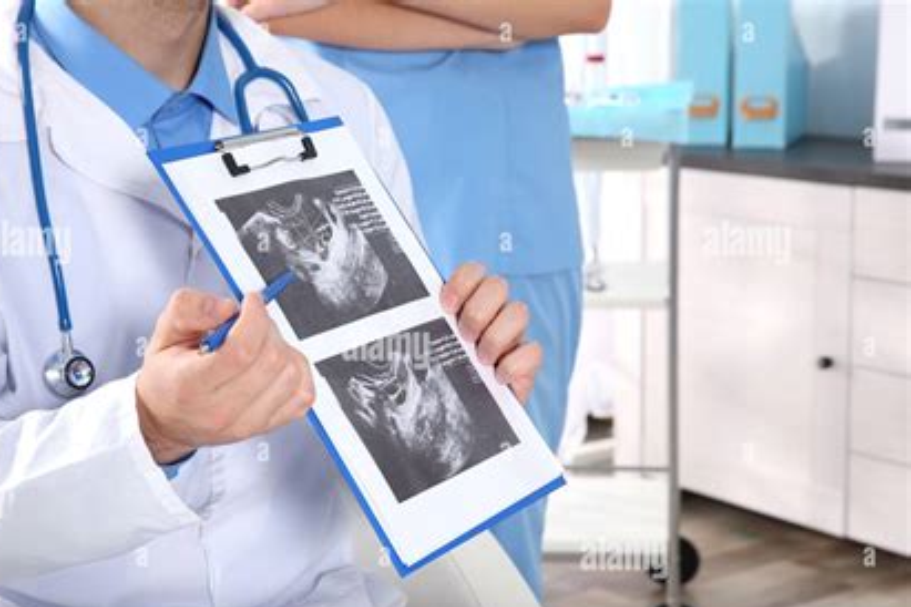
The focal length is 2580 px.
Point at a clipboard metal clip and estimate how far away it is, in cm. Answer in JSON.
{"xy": [264, 138], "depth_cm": 183.1}
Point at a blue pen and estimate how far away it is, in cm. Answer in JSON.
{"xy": [231, 322], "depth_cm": 162.1}
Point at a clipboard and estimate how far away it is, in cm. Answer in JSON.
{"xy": [366, 335], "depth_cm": 178.0}
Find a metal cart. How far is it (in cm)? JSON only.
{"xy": [652, 293], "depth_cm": 377.5}
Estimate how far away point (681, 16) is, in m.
4.195
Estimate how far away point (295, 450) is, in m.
1.953
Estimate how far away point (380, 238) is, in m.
1.834
